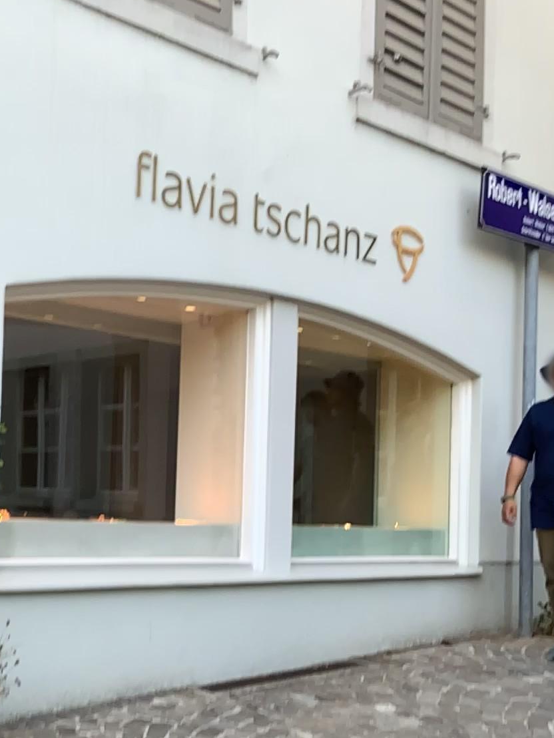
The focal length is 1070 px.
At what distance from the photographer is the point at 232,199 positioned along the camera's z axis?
16.6 ft

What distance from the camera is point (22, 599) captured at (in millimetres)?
4119

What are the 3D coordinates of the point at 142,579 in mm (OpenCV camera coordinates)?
(-584, 913, 4568)

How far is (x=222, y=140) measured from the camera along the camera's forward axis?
507 centimetres

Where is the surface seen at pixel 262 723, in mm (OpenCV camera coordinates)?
(-54, 1394, 4107)

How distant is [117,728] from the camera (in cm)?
399

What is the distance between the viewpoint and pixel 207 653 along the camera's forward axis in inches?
186

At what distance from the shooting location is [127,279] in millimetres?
4549

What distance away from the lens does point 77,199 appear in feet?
14.6

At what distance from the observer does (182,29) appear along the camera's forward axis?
4.95 meters

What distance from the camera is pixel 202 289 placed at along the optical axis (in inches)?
190
